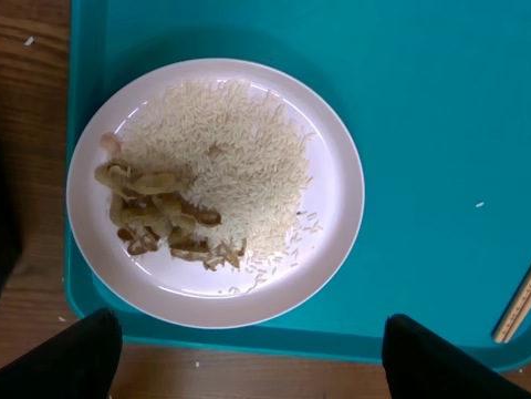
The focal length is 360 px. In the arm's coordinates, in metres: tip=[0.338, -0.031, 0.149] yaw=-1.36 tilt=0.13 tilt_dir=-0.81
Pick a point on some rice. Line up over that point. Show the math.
Rice: at (211, 133)
Spot straight below the gripper: (228, 171)
Offset right in the picture ~ -0.009 m
Offset up in the picture ~ 0.023 m
Picture right, in the arm's axes = (cos(yaw), sin(yaw)) = (cos(-1.36), sin(-1.36)) = (0.209, -0.978)
Picture up, in the arm's axes = (-sin(yaw), cos(yaw)) = (0.978, 0.209)
Move = offset right * picture right + offset up * picture up = -0.009 * (0.209, -0.978) + 0.023 * (0.978, 0.209) = (0.021, 0.014) m
Goal = tip + move = (0.338, -0.031) + (0.021, 0.014) = (0.359, -0.017) m
Length of the move = sqrt(0.021**2 + 0.014**2) = 0.025 m
Lined up already (within 0.02 m)? 0.025 >= 0.02, so no
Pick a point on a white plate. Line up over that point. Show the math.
White plate: at (179, 293)
Spot straight below the gripper: (228, 171)
Offset right in the picture ~ -0.037 m
Offset up in the picture ~ -0.095 m
Picture right, in the arm's axes = (cos(yaw), sin(yaw)) = (cos(-1.36), sin(-1.36)) = (0.209, -0.978)
Picture up, in the arm's axes = (-sin(yaw), cos(yaw)) = (0.978, 0.209)
Move = offset right * picture right + offset up * picture up = -0.037 * (0.209, -0.978) + (-0.095) * (0.978, 0.209) = (-0.101, 0.016) m
Goal = tip + move = (0.338, -0.031) + (-0.101, 0.016) = (0.237, -0.015) m
Length of the move = sqrt((-0.101)**2 + 0.016**2) = 0.102 m
Lined up already (within 0.02 m)? 0.102 >= 0.02, so no
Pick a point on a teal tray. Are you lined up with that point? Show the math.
Teal tray: at (459, 82)
Spot straight below the gripper: (228, 171)
Offset right in the picture ~ 0.149 m
Offset up in the picture ~ 0.053 m
Picture right, in the arm's axes = (cos(yaw), sin(yaw)) = (cos(-1.36), sin(-1.36)) = (0.209, -0.978)
Picture up, in the arm's axes = (-sin(yaw), cos(yaw)) = (0.978, 0.209)
Move = offset right * picture right + offset up * picture up = 0.149 * (0.209, -0.978) + 0.053 * (0.978, 0.209) = (0.083, -0.135) m
Goal = tip + move = (0.338, -0.031) + (0.083, -0.135) = (0.421, -0.166) m
Length of the move = sqrt(0.083**2 + (-0.135)**2) = 0.158 m
Lined up (within 0.02 m)? 0.158 >= 0.02, so no
